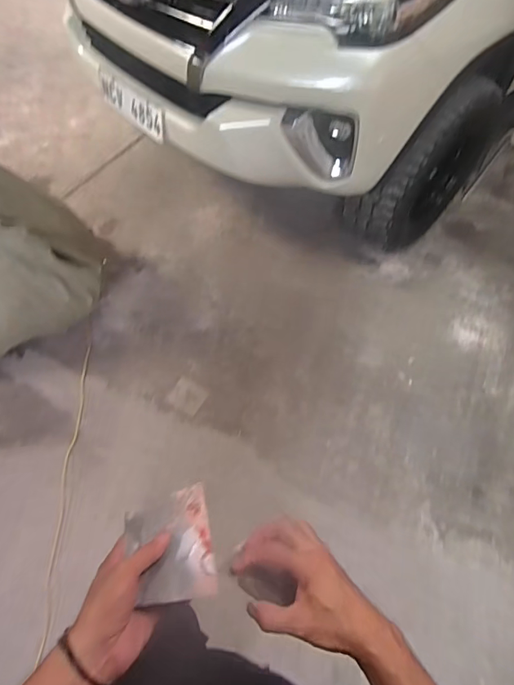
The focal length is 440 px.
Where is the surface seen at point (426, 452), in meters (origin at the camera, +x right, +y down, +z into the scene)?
(0.601, 0.391, 1.564)

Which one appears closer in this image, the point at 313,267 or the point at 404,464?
the point at 404,464

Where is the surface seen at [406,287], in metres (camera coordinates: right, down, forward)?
(0.687, -0.256, 2.030)

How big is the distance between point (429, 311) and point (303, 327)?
574 mm

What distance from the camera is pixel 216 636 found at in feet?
3.763

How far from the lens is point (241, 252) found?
2110mm

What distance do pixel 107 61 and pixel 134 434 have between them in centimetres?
131.7

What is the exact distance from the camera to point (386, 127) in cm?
141.9

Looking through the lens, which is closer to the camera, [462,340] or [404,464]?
[404,464]

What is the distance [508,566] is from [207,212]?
74.47 inches

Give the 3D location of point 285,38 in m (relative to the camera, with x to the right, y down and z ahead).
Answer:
(0.081, -0.863, 1.252)

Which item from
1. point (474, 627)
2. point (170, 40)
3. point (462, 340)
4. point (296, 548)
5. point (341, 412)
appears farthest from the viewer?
point (462, 340)

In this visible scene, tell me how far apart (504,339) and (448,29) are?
120.4 cm

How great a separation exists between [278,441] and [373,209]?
1.009 metres

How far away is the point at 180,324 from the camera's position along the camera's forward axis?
6.006ft

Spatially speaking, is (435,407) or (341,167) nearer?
(341,167)

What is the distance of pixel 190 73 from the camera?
135.6 cm

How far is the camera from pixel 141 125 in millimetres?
1602

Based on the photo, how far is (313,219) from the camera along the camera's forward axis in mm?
2152

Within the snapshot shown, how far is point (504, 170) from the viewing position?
8.082 feet

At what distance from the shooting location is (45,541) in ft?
4.134

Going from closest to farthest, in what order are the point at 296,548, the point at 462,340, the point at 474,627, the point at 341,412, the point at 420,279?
the point at 296,548
the point at 474,627
the point at 341,412
the point at 462,340
the point at 420,279

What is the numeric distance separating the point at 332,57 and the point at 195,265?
102.6 cm
